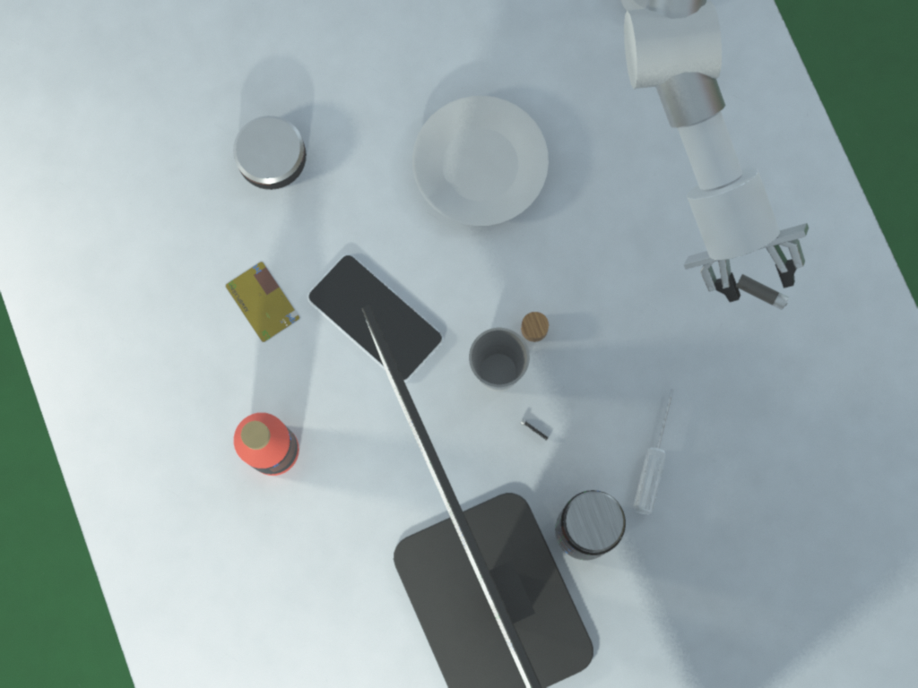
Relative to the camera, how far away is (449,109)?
1.749 m

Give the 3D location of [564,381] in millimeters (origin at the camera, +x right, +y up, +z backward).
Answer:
(124, -44, -1702)

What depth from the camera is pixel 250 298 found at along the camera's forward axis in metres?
1.726

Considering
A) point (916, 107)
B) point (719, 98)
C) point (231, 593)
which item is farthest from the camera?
point (916, 107)

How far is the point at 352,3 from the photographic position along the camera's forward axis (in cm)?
179.7

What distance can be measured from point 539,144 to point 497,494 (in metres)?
0.425

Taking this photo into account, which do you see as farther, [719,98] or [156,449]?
[156,449]

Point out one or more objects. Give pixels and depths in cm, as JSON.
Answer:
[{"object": "cup", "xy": [498, 358], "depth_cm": 170.4}, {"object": "card", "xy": [262, 302], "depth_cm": 172.5}]

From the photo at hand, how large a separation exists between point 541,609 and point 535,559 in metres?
0.057

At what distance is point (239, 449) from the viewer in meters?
1.584

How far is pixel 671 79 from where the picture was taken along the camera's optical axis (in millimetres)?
1308

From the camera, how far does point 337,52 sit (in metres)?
1.785

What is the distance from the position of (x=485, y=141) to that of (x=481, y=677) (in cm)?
63.8

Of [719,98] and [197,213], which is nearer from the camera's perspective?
[719,98]

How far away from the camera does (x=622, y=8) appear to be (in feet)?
5.872

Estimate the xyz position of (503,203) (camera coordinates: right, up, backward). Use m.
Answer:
(0.053, 0.169, -1.734)

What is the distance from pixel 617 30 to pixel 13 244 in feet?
2.571

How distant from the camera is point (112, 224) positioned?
174.8 cm
